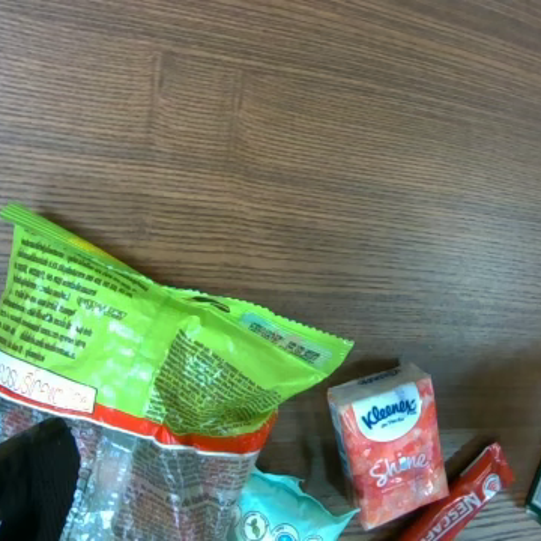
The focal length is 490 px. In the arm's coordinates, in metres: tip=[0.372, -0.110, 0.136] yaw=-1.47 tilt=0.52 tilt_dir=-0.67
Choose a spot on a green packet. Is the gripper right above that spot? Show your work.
Green packet: pixel (172, 362)
Where the gripper would land: (219, 331)
Offset right in the image ≈ -0.019 m
Offset up in the image ≈ -0.010 m
Image right, in the arm's axes = (cos(yaw), sin(yaw)) = (cos(-1.47), sin(-1.47)) = (0.101, -0.995)
Image up, in the arm's axes = (-sin(yaw), cos(yaw)) = (0.995, 0.101)
Move = offset right × image right + offset up × image up = -0.019 × (0.101, -0.995) + (-0.010) × (0.995, 0.101) = (-0.012, 0.018) m
Goal = tip + move = (0.372, -0.110) + (-0.012, 0.018) = (0.360, -0.092) m
Length of the move = √((-0.012)² + 0.018²) = 0.022 m
Lined up (within 0.02 m)? 0.022 ≥ 0.02, so no
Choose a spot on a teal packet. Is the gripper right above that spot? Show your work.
Teal packet: pixel (281, 513)
Where the gripper would land: (219, 331)
Offset right in the image ≈ 0.032 m
Offset up in the image ≈ -0.094 m
Image right, in the arm's axes = (cos(yaw), sin(yaw)) = (cos(-1.47), sin(-1.47)) = (0.101, -0.995)
Image up, in the arm's axes = (-sin(yaw), cos(yaw)) = (0.995, 0.101)
Move = offset right × image right + offset up × image up = 0.032 × (0.101, -0.995) + (-0.094) × (0.995, 0.101) = (-0.090, -0.041) m
Goal = tip + move = (0.372, -0.110) + (-0.090, -0.041) = (0.282, -0.151) m
Length of the move = √((-0.090)² + (-0.041)²) = 0.099 m
Lined up (within 0.02 m)? 0.099 ≥ 0.02, so no
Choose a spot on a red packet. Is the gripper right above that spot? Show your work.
Red packet: pixel (486, 478)
Where the gripper would land: (219, 331)
Offset right in the image ≈ 0.167 m
Offset up in the image ≈ -0.110 m
Image right, in the arm's axes = (cos(yaw), sin(yaw)) = (cos(-1.47), sin(-1.47)) = (0.101, -0.995)
Image up, in the arm's axes = (-sin(yaw), cos(yaw)) = (0.995, 0.101)
Move = offset right × image right + offset up × image up = 0.167 × (0.101, -0.995) + (-0.110) × (0.995, 0.101) = (-0.093, -0.177) m
Goal = tip + move = (0.372, -0.110) + (-0.093, -0.177) = (0.279, -0.287) m
Length of the move = √((-0.093)² + (-0.177)²) = 0.200 m
Lined up (within 0.02 m)? 0.200 ≥ 0.02, so no
